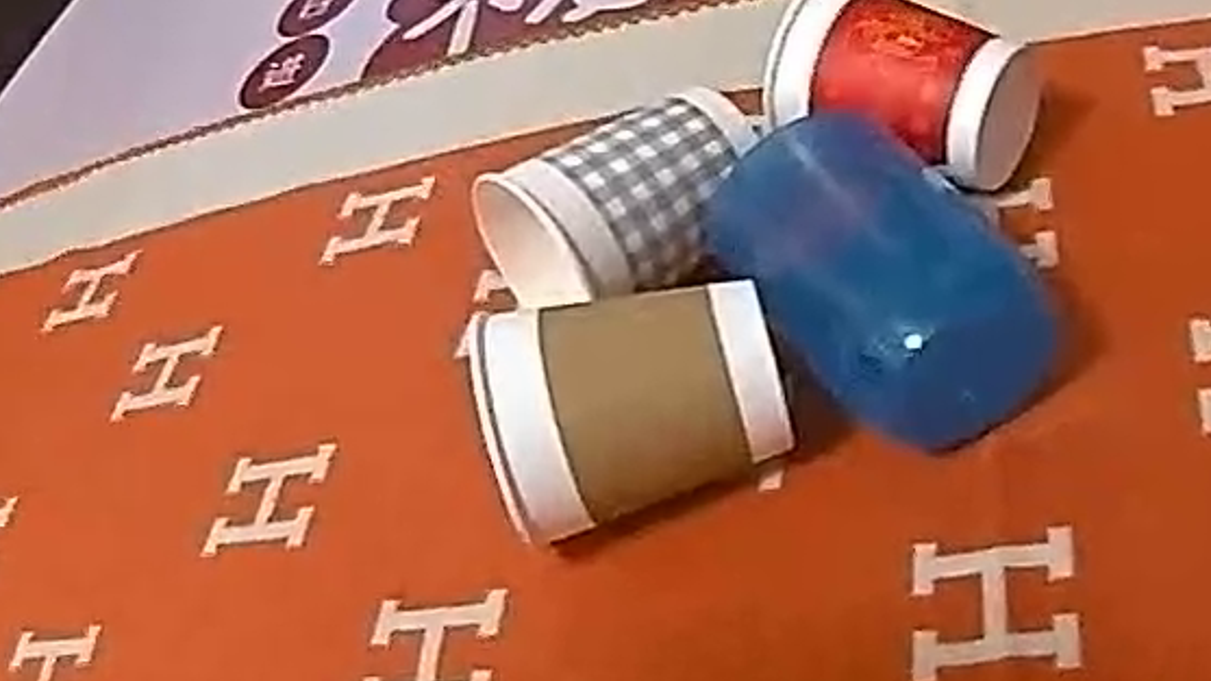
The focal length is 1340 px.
Q: To slip past the blue cup at (883,283) without contact, should the gripper travel along the right or left part of the frame?
A: left
Q: If this photo were turned upside down, would the blue cup at (883,283) show up to the right or left of the brown cup at (629,412)?
A: left
Q: If the picture were mirrored top-to-bottom, would the brown cup at (629,412) then sit nearer the bottom edge than the blue cup at (883,283)?
A: no
Q: Does a band rising from the image's bottom edge touch the blue cup at (883,283) before it touches the brown cup at (629,412)?
A: no
